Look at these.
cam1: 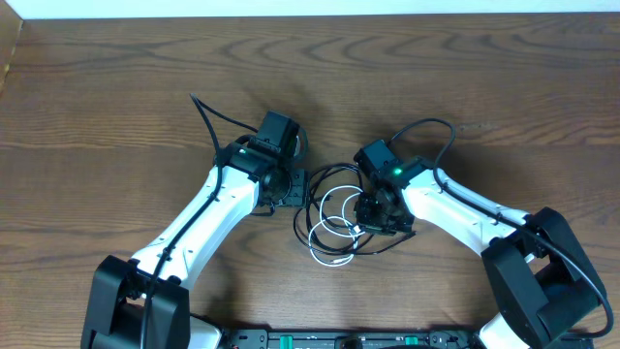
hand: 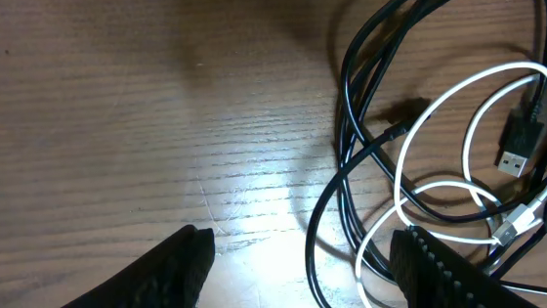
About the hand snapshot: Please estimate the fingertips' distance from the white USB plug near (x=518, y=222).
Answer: 16.3 cm
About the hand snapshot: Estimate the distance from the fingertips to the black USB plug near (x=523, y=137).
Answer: 15.7 cm
